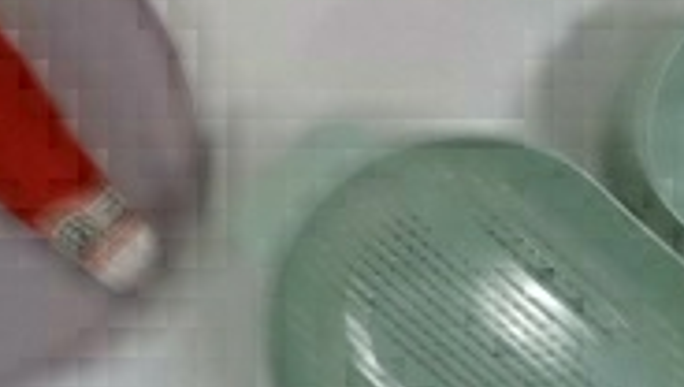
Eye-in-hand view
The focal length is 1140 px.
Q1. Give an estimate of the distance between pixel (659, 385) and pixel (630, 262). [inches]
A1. 2.4in

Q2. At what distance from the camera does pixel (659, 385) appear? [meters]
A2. 0.559m

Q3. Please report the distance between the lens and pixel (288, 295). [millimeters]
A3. 551mm

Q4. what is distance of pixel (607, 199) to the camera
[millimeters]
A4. 549mm

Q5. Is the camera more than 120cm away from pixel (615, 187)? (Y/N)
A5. N

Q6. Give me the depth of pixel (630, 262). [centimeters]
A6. 55.6cm

